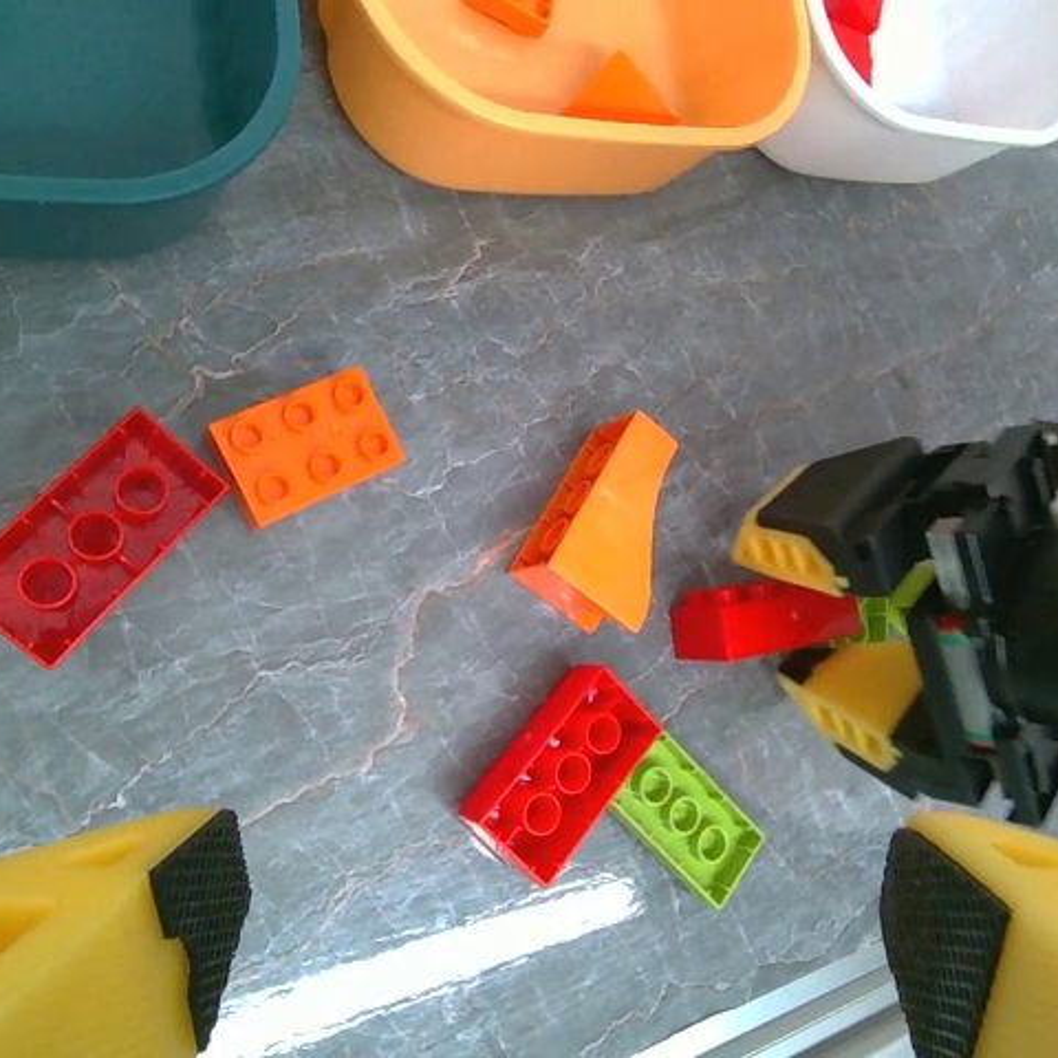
Operator: Should the camera pan left to bring the red oblong lego @ (135, 494) to the centre of the shot?
Robot: Yes
Operator: If a plate must go to the left of both the orange lego @ (322, 439) and the lime green lego @ (668, 799) in the image, which one must it go beside, the lime green lego @ (668, 799) or the orange lego @ (322, 439)?
Robot: The orange lego
Operator: Which way, right or left in the camera's view, would the lime green lego @ (668, 799) move if kicked on the side turned toward the red oblong lego @ (135, 494)?
Robot: Right
Operator: Which has less clearance from the photo's top edge, the lime green lego @ (668, 799) or the orange lego @ (322, 439)?
Robot: The orange lego
Operator: Moving the orange lego @ (322, 439) away from the photo's centre by pulling: which side is the puller on, left or right?
Robot: Left
